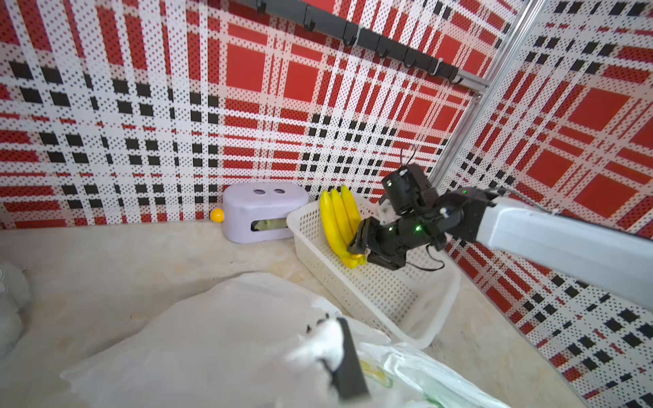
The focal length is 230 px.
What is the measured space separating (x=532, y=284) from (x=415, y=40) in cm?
66.4

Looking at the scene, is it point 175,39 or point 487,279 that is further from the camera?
point 487,279

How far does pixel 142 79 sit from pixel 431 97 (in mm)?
675

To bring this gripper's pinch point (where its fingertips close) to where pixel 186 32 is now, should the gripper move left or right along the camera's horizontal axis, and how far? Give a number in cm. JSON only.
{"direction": "left", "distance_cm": 23.9}

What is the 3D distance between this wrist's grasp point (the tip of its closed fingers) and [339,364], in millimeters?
25

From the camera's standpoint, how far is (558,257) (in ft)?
0.815

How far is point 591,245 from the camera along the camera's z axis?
8.99 inches

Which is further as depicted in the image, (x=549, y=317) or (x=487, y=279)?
(x=487, y=279)

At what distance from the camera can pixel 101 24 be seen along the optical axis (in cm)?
34.0

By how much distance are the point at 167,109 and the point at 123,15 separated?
13.5 cm

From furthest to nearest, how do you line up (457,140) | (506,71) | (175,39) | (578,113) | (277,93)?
(457,140) → (506,71) → (578,113) → (277,93) → (175,39)

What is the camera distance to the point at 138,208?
20.81 inches

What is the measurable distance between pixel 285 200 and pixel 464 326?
506mm

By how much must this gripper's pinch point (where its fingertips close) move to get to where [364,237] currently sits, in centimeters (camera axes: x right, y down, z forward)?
(6.6, 1.5, 34.7)

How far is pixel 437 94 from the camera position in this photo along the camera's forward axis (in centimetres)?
65.7

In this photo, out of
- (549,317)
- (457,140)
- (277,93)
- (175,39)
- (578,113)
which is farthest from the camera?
(457,140)

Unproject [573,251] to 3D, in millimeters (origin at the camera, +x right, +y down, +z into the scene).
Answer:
(254, 49, 239)

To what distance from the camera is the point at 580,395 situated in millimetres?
537

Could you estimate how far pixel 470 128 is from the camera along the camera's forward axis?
745 mm

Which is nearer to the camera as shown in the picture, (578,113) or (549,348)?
(578,113)

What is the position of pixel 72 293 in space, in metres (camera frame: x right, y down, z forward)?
(-0.421, 0.140, 0.374)

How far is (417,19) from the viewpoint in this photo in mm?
511

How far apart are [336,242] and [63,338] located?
1.540 ft

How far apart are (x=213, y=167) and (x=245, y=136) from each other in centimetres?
10.5

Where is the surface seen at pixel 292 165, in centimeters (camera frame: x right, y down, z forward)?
(-10.2, -9.3, 62.9)

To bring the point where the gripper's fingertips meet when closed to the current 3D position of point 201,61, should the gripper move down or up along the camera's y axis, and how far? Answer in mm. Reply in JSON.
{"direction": "up", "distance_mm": 287}

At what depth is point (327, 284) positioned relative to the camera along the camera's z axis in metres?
0.500
